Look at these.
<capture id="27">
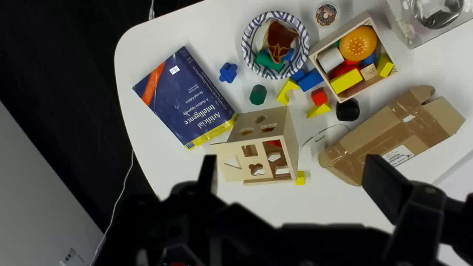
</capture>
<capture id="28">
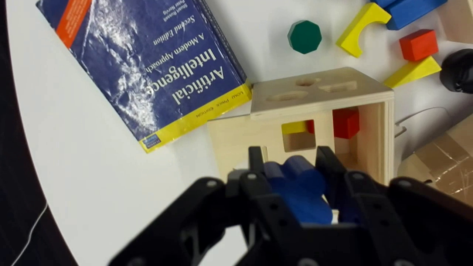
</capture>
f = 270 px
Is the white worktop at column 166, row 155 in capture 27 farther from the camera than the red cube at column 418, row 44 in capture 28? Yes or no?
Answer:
Yes
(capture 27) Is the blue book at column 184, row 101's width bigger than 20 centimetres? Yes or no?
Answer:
Yes
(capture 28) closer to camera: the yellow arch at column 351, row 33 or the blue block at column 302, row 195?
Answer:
blue block
